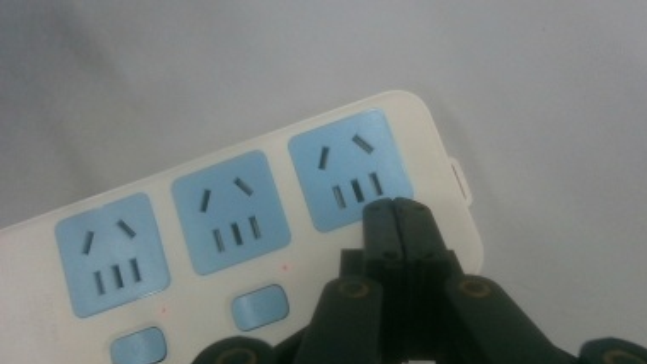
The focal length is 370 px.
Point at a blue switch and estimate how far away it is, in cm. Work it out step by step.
Pixel: (138, 351)
Endpoints: (113, 359), (164, 340)
Size in pixels = sqrt((164 - 113)^2 + (359 - 340)^2) = 54 px
Actual size: about 1.8 cm
Depth = focal length * actual size / size in pixels = 370 * 1.8 / 54 = 12.3 cm
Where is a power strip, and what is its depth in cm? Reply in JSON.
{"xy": [189, 259], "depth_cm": 12.0}
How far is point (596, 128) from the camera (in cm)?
15.0
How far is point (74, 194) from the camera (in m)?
0.155
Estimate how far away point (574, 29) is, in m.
0.155
